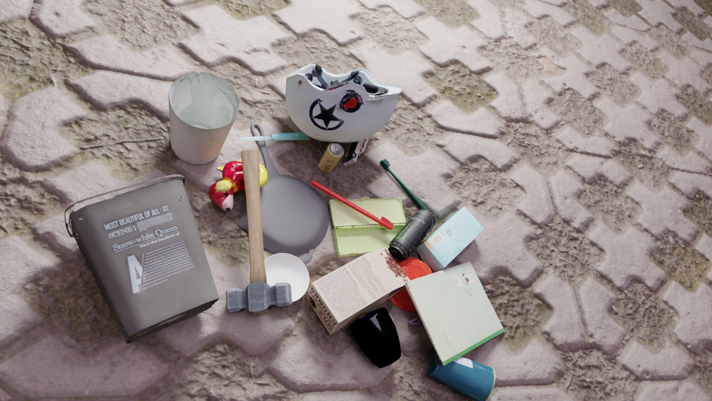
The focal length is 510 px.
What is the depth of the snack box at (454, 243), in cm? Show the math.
Endpoints: (425, 263), (473, 216)
Actual size ≈ 15.9 cm
Size in the image = √((473 - 425)² + (263 - 216)²) = 67 px
Distance = focal length × actual size / size in the image = 510 × 15.9 / 67 = 121.0 cm
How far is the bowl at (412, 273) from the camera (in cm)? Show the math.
Endpoints: (419, 259), (398, 308)
Actual size ≈ 11.7 cm
Size in the image = √((419 - 398)² + (308 - 259)²) = 53 px
Distance = focal length × actual size / size in the image = 510 × 11.7 / 53 = 112.6 cm
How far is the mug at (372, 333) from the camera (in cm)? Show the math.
Endpoints: (366, 314), (391, 364)
Actual size ≈ 11.5 cm
Size in the image = √((391 - 366)² + (364 - 314)²) = 56 px
Distance = focal length × actual size / size in the image = 510 × 11.5 / 56 = 104.7 cm
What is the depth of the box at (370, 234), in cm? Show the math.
Endpoints: (331, 220), (406, 220)
Actual size ≈ 17.2 cm
Size in the image = 406 - 331 = 75 px
Distance = focal length × actual size / size in the image = 510 × 17.2 / 75 = 117.0 cm
